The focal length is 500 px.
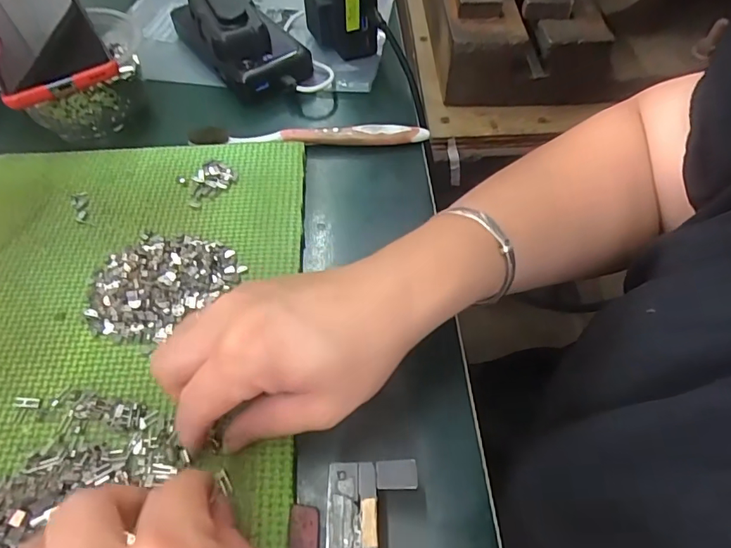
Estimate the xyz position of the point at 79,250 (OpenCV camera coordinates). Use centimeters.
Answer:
(-18.6, -1.5, 32.4)

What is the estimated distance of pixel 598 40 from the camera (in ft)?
1.272

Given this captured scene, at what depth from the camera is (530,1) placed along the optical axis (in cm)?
39.3

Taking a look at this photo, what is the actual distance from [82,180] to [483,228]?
0.292m

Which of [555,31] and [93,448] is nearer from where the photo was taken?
[93,448]

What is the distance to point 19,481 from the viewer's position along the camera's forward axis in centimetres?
23.2

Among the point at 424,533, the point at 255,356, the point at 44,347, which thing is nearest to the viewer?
the point at 255,356

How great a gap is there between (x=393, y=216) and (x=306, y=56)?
0.609ft

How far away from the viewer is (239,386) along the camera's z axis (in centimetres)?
19.5

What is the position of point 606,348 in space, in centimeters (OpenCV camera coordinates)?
(9.5, 2.9, 19.6)

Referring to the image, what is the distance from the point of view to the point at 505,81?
0.407m

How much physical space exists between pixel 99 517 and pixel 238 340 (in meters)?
0.071

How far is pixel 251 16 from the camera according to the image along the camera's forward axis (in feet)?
1.413

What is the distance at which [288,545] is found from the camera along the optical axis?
21.9cm

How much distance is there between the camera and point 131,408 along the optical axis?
0.253 m

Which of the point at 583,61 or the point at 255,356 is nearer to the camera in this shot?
the point at 255,356

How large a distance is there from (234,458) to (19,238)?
0.220m

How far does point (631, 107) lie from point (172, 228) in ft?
0.975

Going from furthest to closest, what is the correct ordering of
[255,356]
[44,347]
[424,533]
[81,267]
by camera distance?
[81,267], [44,347], [424,533], [255,356]

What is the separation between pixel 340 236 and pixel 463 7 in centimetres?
21.8

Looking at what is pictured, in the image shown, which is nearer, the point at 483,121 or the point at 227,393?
the point at 227,393

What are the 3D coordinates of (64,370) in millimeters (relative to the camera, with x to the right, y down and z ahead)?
(-166, 53, 274)

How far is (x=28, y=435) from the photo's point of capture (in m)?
0.252
